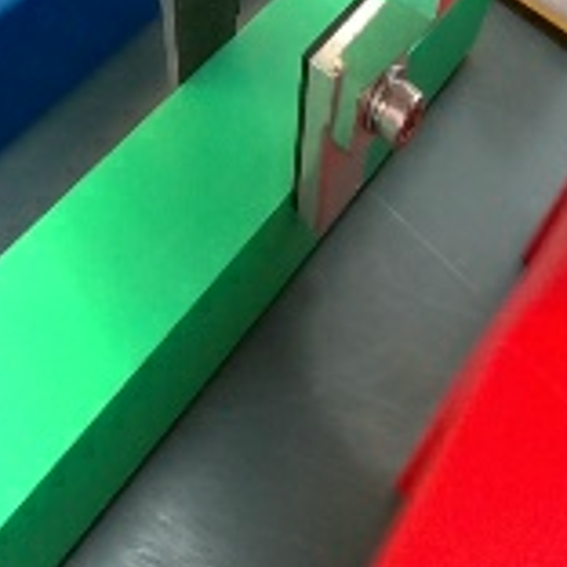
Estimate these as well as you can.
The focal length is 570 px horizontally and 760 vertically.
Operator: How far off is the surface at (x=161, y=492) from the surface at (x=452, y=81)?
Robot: Around 14.7 centimetres.
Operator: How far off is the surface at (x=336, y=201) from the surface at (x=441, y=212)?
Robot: Around 4.7 centimetres.
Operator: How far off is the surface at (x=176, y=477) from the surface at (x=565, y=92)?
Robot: Around 17.1 centimetres.
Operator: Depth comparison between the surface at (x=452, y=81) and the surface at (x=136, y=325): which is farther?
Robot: The surface at (x=452, y=81).
